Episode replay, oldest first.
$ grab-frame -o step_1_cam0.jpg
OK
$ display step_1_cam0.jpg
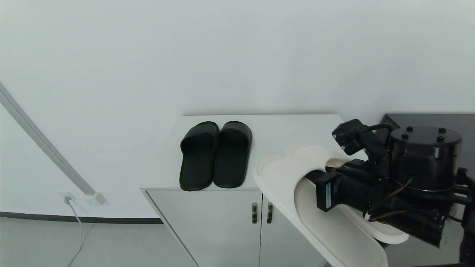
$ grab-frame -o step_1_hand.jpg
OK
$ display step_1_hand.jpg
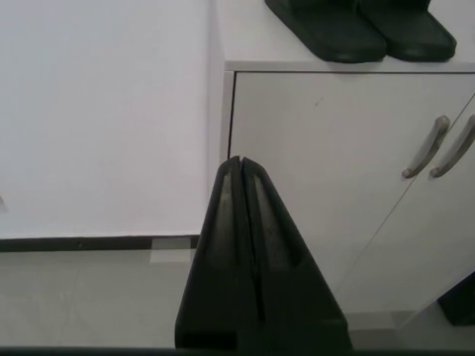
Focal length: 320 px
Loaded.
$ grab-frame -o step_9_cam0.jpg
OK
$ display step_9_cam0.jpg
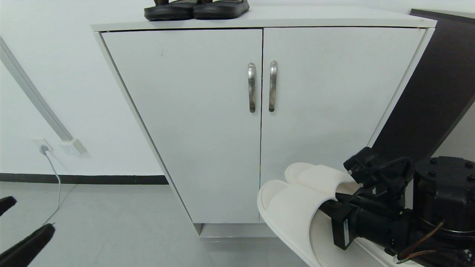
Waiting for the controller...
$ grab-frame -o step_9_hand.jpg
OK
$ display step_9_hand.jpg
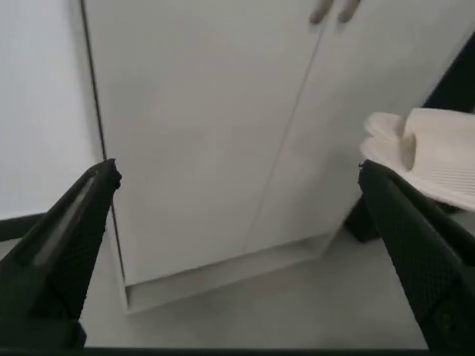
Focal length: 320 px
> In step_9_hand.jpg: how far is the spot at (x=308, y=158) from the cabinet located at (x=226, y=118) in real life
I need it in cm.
18.8 cm
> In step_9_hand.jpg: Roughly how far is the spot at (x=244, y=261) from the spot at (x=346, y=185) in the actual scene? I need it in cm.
30.2 cm
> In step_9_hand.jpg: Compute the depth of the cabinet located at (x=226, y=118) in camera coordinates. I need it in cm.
36.2 cm
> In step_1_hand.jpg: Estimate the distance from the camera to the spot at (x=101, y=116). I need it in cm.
58.4 cm
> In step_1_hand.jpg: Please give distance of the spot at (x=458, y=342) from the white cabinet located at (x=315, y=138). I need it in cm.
84.9 cm
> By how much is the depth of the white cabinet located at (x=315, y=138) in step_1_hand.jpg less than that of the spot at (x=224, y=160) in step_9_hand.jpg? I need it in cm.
7.8 cm
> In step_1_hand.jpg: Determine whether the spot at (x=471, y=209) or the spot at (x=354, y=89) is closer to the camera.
The spot at (x=354, y=89)
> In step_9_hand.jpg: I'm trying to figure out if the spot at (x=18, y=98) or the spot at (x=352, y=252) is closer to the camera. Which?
The spot at (x=18, y=98)
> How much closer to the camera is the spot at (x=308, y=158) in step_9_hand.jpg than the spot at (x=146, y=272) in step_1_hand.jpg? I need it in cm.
36.1 cm
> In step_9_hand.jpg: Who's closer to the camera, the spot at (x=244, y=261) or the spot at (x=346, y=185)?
The spot at (x=346, y=185)
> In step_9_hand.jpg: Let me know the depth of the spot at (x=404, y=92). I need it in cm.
49.8 cm
